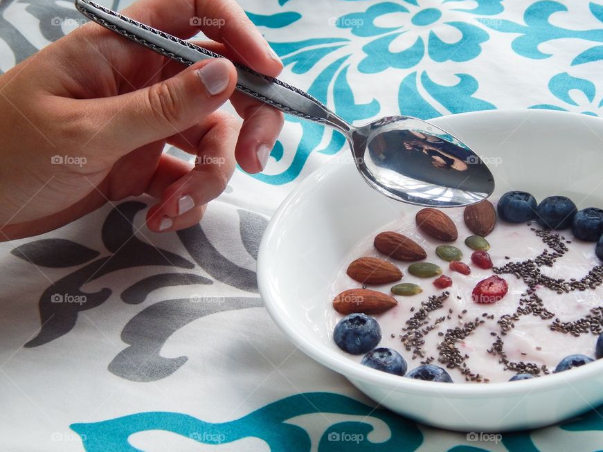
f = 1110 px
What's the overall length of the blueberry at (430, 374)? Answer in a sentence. The physical length of the blueberry at (430, 374) comes to roughly 0.014 meters.
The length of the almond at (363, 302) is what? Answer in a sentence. The physical length of the almond at (363, 302) comes to roughly 0.023 meters.
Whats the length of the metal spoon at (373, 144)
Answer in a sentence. End to end, the metal spoon at (373, 144) spans about 0.174 meters.
